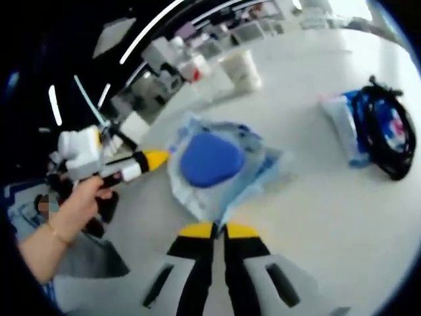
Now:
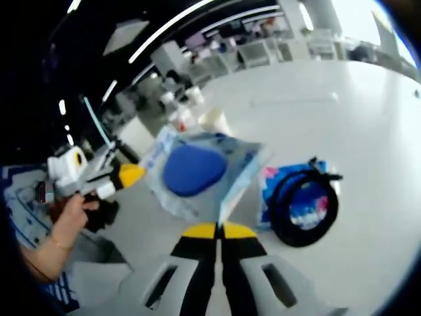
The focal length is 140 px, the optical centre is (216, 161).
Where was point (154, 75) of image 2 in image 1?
[147, 74]
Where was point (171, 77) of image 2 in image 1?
[165, 69]
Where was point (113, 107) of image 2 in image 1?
[110, 112]
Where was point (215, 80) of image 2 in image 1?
[216, 56]
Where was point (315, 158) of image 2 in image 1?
[373, 76]
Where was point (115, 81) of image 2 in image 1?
[108, 84]
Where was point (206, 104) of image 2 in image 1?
[214, 71]
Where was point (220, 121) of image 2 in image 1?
[249, 55]
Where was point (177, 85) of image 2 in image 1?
[172, 77]
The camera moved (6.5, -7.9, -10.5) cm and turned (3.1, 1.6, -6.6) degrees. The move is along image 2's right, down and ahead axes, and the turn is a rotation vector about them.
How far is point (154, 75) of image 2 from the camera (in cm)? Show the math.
In image 1: (147, 74)
Lens distortion: too large to triangulate
Depth by eye: about 443.3 cm
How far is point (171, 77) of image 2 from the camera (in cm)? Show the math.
In image 1: (165, 69)
Lens distortion: too large to triangulate
Depth by eye: about 257.0 cm
